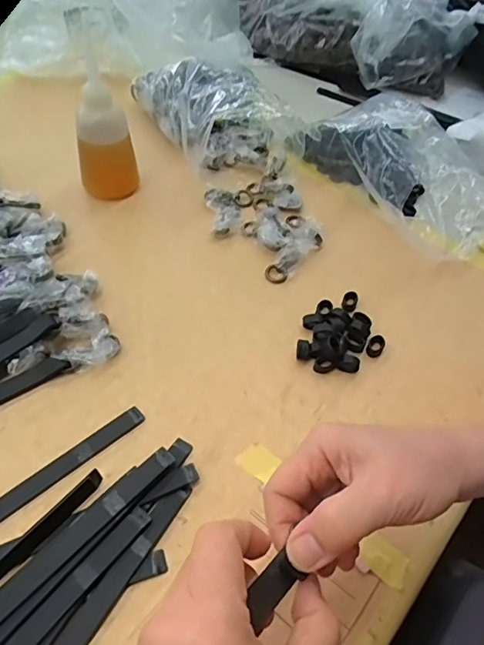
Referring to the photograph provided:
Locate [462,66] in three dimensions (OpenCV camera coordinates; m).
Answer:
(0.354, -0.412, 0.773)

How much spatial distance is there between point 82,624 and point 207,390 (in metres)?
0.191

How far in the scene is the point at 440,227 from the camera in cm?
56.3

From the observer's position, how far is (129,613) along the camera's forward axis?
0.312 metres

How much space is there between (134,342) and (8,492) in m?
0.160

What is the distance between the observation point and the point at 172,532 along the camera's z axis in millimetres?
347

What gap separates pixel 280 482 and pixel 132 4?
0.756m

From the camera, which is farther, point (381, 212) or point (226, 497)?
point (381, 212)

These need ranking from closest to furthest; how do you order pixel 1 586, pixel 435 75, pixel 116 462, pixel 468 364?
pixel 1 586
pixel 116 462
pixel 468 364
pixel 435 75

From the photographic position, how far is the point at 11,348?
1.357ft

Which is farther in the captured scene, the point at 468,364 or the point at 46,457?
the point at 468,364

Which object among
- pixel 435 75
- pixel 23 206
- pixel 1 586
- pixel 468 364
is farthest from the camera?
pixel 435 75

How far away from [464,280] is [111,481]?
407mm

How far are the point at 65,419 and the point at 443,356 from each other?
13.50 inches

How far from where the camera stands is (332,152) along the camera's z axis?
0.623 meters

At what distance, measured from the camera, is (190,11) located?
2.622ft

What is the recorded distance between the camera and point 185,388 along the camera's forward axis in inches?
16.72

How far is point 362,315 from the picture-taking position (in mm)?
471

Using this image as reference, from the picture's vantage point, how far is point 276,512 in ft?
0.879

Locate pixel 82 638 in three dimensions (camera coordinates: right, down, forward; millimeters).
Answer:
(-100, 199, 302)

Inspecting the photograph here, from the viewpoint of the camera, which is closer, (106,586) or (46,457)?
(106,586)

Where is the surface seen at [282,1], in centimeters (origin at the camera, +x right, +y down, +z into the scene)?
(6.8, -54.4, 81.4)

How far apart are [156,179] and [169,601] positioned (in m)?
0.502
